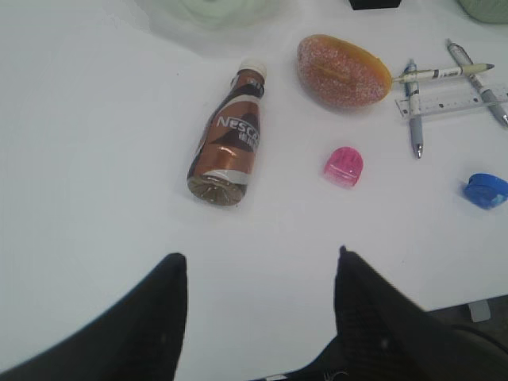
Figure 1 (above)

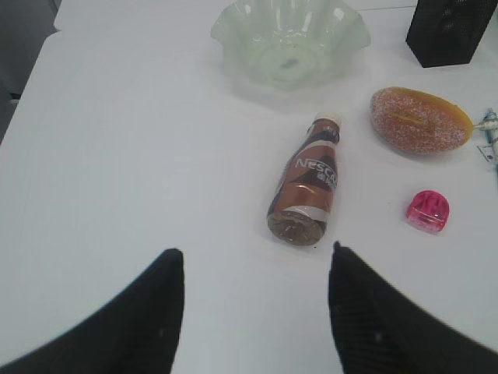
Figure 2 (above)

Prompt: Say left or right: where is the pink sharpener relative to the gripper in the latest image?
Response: Right.

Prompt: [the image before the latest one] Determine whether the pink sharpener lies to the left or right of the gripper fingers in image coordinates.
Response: Right.

